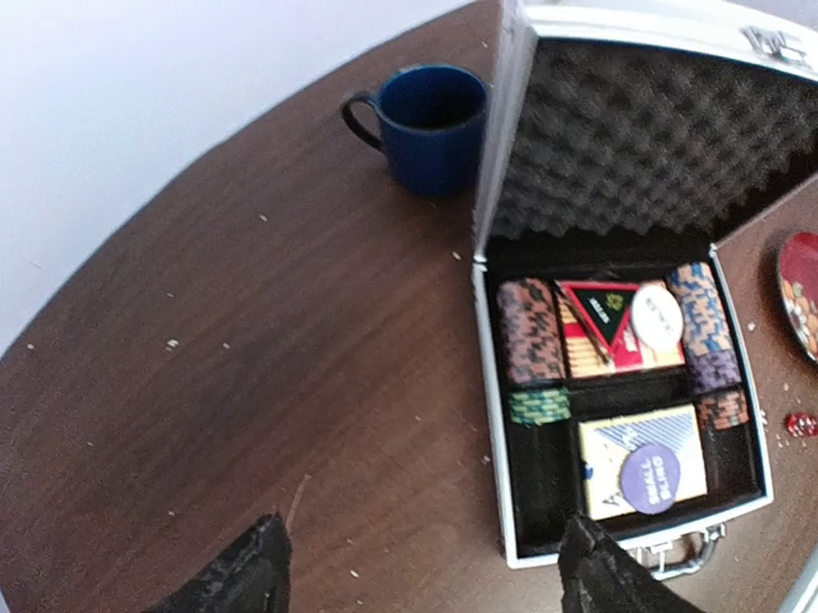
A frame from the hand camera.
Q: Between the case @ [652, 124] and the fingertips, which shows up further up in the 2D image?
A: the case @ [652, 124]
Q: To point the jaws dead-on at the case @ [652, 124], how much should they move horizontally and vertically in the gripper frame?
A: right by 10.8 cm and up by 10.1 cm
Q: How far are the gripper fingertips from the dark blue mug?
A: approx. 34.5 cm
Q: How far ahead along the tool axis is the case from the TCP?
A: approx. 13.1 cm
